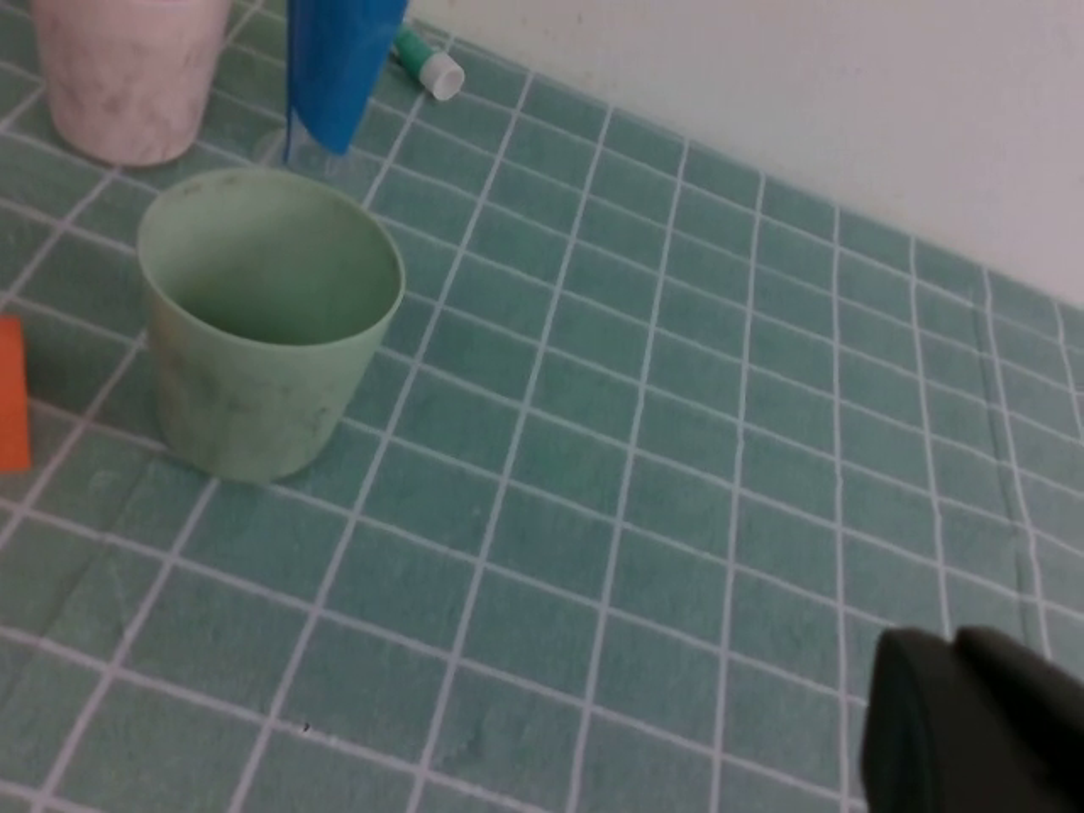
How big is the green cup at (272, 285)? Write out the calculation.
Physical size ≈ 10.4 cm
Edge pixels: (258, 167), (296, 471)
Size in the image = √((296 - 258)² + (471 - 167)²) = 306 px
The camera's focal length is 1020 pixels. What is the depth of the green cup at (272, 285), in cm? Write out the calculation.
Depth = focal length × physical size / size in the image = 1020 × 10.4 / 306 = 34.7 cm
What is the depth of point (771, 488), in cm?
45.1
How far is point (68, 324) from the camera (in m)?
0.377
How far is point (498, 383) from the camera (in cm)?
43.4
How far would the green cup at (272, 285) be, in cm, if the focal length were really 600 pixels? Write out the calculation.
Depth = focal length × physical size / size in the image = 600 × 10.4 / 306 = 20.4 cm
